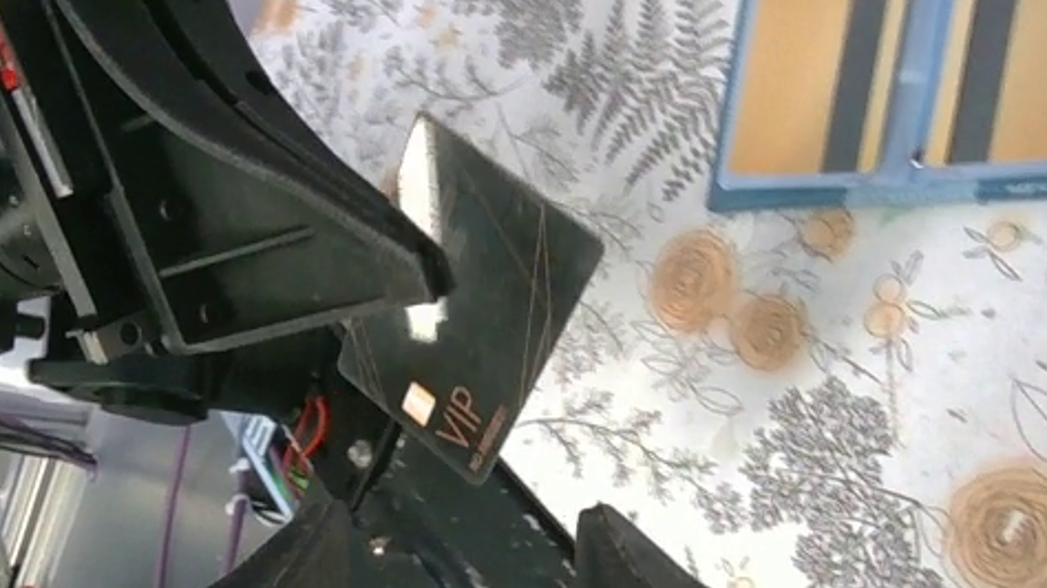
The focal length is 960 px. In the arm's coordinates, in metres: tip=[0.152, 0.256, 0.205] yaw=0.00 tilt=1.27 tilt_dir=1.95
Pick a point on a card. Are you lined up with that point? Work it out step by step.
Card: pixel (447, 359)
Where the gripper would land if lowered vertically: (991, 563)
Gap right in the picture ≈ -0.065 m
Gap up in the picture ≈ 0.048 m
Picture right, in the arm's axes = (cos(yaw), sin(yaw)) = (cos(0.00), sin(0.00)) = (1.000, 0.000)
Picture up, in the arm's axes = (-sin(yaw), cos(yaw)) = (0.000, 1.000)
Move = gap right × picture right + gap up × picture up = -0.065 × (1.000, 0.000) + 0.048 × (0.000, 1.000) = (-0.065, 0.048) m
New position = tip + move = (0.152, 0.256) + (-0.065, 0.048) = (0.087, 0.304) m
Distance to move = √((-0.065)² + 0.048²) = 0.081 m
Lined up (within 0.02 m)? 0.081 ≥ 0.02, so no
